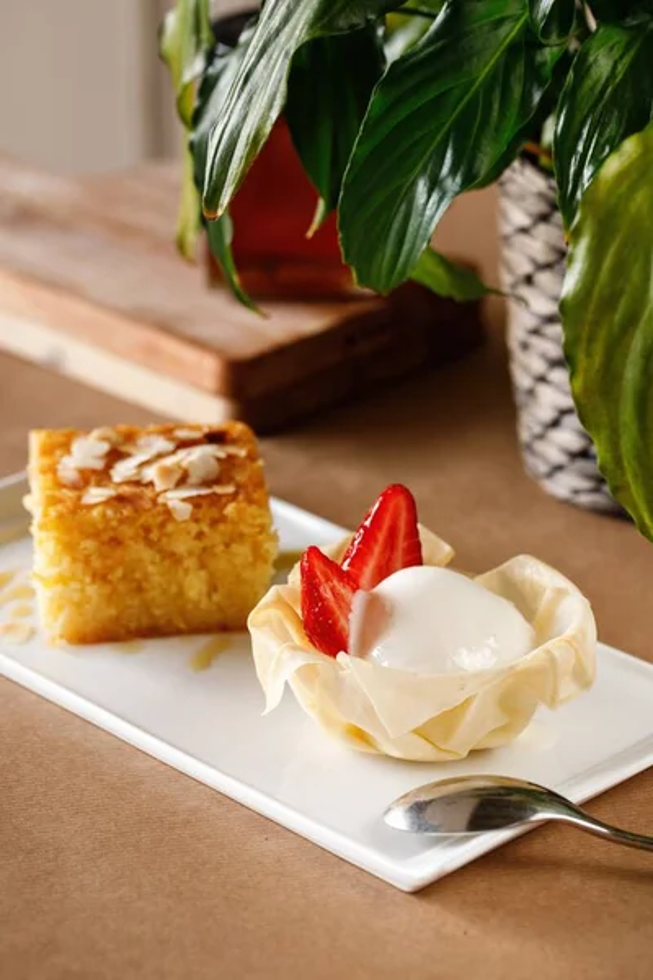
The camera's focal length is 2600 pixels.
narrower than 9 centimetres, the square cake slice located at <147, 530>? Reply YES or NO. YES
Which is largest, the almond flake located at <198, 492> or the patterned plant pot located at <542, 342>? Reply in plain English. The patterned plant pot is physically larger.
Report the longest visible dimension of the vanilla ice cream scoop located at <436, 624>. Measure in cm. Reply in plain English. About 4.8 centimetres, I think.
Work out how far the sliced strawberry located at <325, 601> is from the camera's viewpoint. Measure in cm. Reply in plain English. Roughly 69.6 centimetres.
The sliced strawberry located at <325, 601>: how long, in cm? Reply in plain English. About 2.9 centimetres, I think.
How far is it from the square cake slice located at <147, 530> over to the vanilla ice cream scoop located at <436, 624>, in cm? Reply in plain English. About 10.3 centimetres apart.
